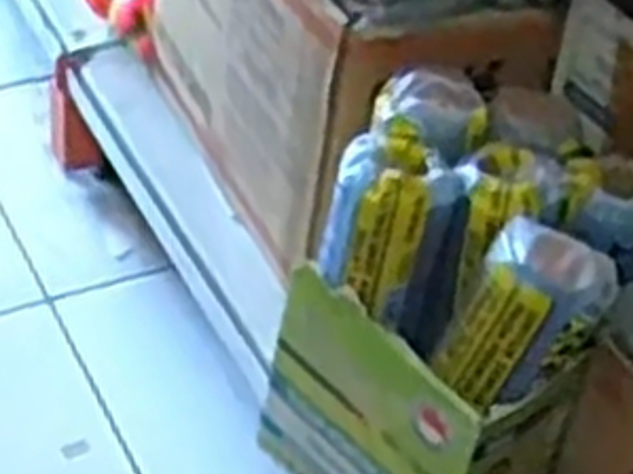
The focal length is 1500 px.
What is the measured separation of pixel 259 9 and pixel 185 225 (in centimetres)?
20.0

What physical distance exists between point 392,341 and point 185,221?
0.332 m

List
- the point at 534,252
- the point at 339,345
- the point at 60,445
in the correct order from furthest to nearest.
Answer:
the point at 60,445, the point at 339,345, the point at 534,252

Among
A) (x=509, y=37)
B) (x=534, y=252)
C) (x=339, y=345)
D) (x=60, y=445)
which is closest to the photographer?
(x=534, y=252)

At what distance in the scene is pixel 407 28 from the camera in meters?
0.936

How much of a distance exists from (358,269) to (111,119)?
0.429 metres

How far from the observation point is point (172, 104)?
120.8cm

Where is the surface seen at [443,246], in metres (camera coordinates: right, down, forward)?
(0.072, 0.005, 0.848)

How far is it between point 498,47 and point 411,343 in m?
0.225

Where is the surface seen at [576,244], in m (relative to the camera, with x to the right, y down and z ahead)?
(0.142, 0.004, 0.821)

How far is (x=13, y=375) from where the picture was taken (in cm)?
119.2

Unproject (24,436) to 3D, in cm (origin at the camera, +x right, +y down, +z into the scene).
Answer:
(-22.4, 15.3, 114.3)

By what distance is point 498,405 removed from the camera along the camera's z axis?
82.3 centimetres

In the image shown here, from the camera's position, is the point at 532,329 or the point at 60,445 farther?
the point at 60,445

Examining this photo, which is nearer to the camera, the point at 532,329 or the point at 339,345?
the point at 532,329

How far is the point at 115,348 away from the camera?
1206mm

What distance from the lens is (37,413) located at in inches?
45.67

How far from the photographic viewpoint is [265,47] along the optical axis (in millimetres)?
1026

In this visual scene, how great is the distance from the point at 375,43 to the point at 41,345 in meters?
0.439

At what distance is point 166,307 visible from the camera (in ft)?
4.018

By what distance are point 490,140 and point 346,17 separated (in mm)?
123

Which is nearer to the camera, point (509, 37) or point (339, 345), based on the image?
point (339, 345)

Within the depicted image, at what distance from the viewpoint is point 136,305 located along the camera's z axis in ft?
4.040
